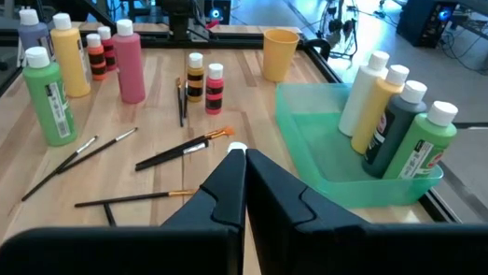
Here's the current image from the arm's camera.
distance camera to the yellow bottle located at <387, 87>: 46.1 cm
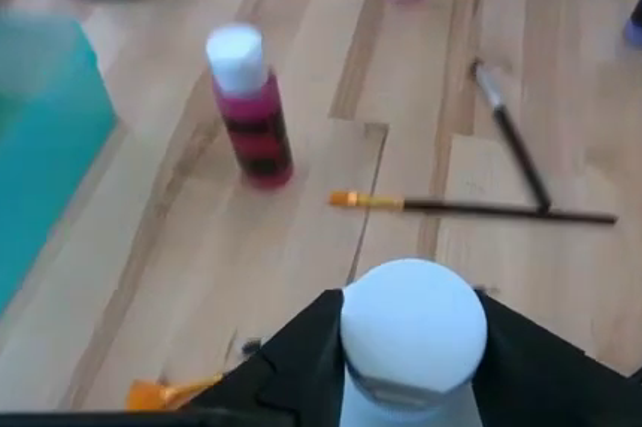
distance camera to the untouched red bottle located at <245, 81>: 23.3 cm
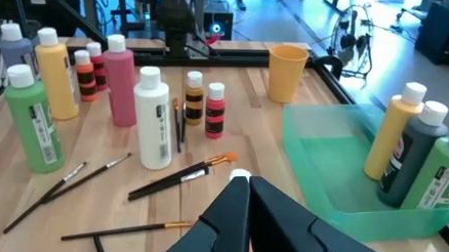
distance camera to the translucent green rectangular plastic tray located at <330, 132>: 62.0 cm
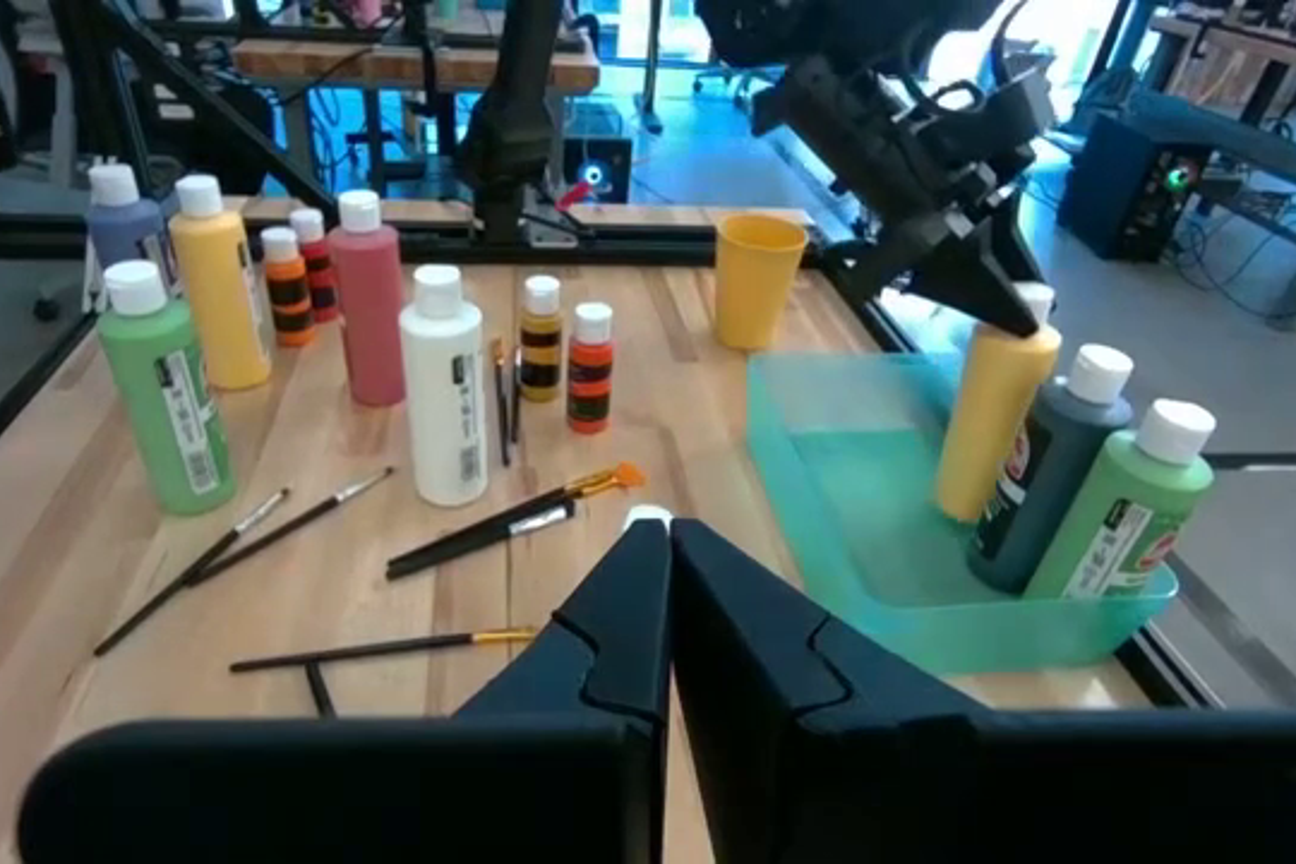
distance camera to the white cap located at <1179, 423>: 37.0 cm
